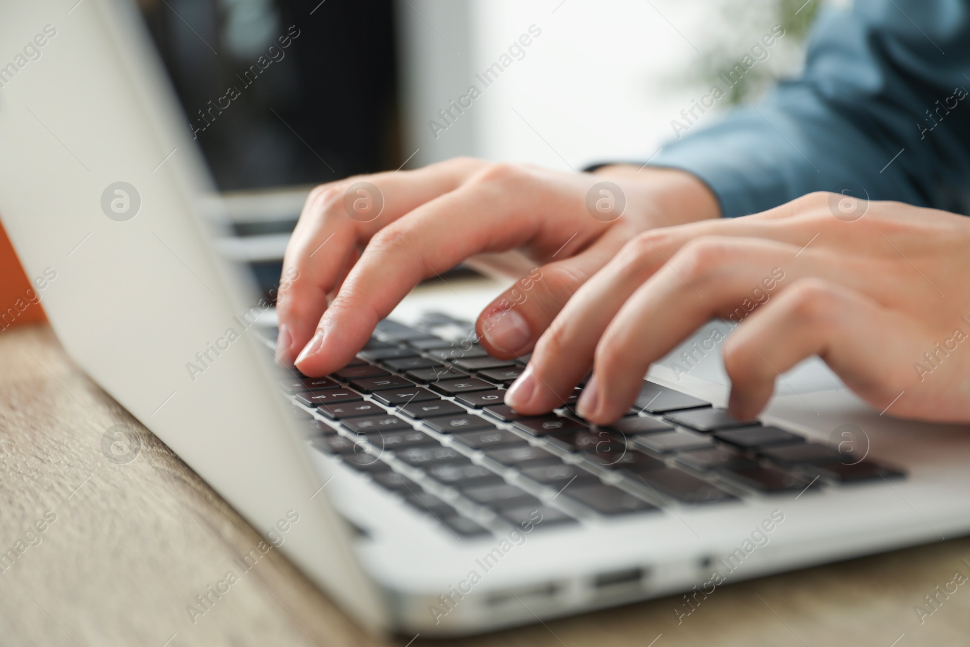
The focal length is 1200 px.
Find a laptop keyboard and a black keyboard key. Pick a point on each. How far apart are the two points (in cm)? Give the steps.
Laptop keyboard: pixel (538, 459), depth ≈ 27.9 cm
Black keyboard key: pixel (608, 499), depth ≈ 25.5 cm
Offset across the image ≈ 1.5 cm
Depth offset = 27.9 - 25.5 = 2.4 cm
Distance = √(offset across the image² + depth offset²) = √(1.5² + 2.4²) = 2.8 cm
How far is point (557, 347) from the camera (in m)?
0.325
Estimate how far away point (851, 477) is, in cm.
27.0
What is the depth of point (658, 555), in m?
0.239
